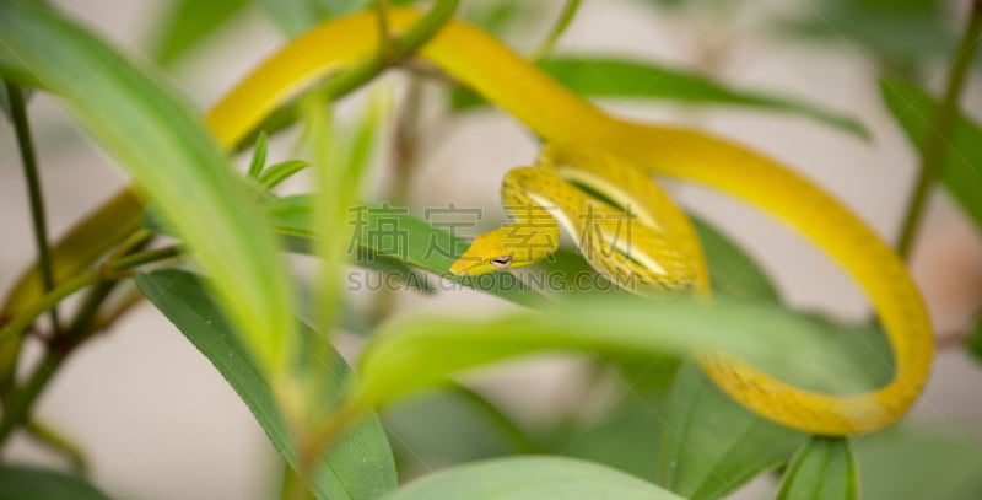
depth from camera for the spot at <351, 164>
Use cm. Digits only.
Answer: 40.1
How far into the scene is the green leaf at <595, 333>, counting from the camera? Use cm. Digits only.
Answer: 36.9
I want to know how far the spot at <232, 235> is from the camera. Use cm. Digits only.
Answer: 41.8
Checking: how far is the spot at <205, 160> from my camera right now? Use cm. Digits only.
Answer: 43.4
Could you estimate how far the spot at <539, 333> is from the camera? Use cm. Digits only.
Answer: 37.1
